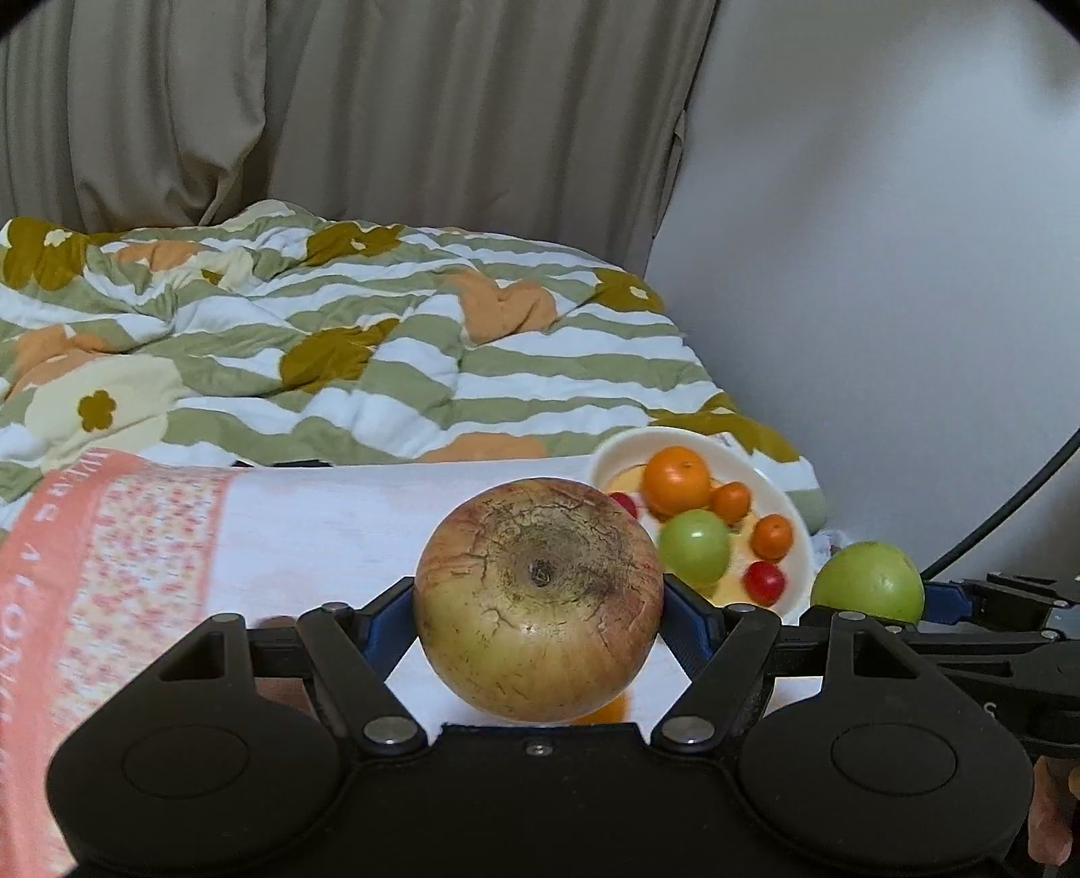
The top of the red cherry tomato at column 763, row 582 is 1.2 inches above the work surface.
